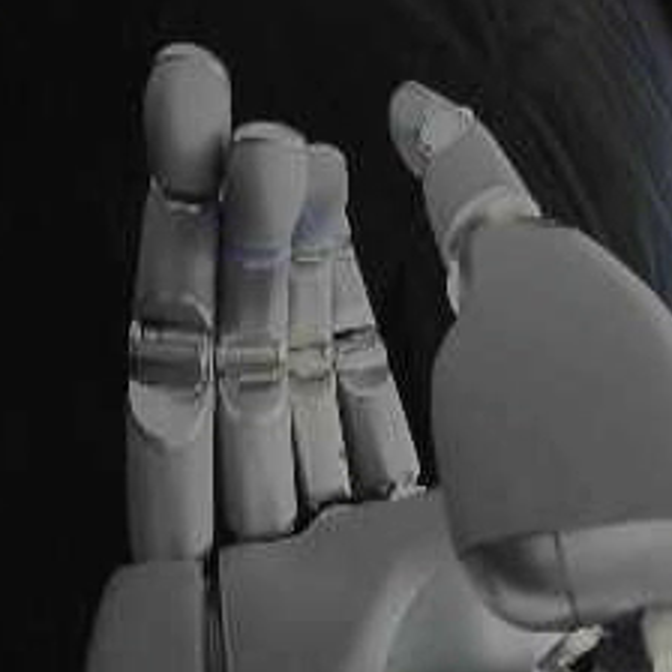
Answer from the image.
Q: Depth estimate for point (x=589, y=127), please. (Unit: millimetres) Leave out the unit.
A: 1061
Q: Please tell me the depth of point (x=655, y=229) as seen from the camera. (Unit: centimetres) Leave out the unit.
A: 130.5
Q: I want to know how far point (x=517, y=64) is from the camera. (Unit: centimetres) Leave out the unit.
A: 89.1
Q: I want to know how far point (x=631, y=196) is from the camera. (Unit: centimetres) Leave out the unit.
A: 119.7
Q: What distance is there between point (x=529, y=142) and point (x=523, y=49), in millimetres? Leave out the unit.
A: 235
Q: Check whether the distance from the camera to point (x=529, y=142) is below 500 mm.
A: no
